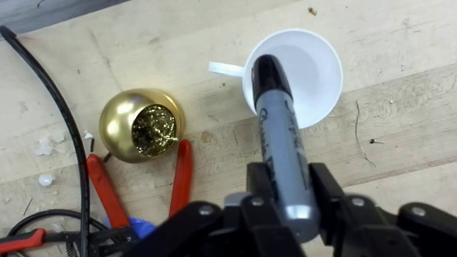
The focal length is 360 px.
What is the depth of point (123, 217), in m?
0.368
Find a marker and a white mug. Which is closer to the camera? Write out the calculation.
Marker: pixel (280, 140), depth: about 17.3 cm
White mug: pixel (302, 50), depth: about 26.0 cm
Comparison: 17.3 < 26.0
Closer: marker
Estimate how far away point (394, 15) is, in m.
0.325
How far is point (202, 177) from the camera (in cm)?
36.8
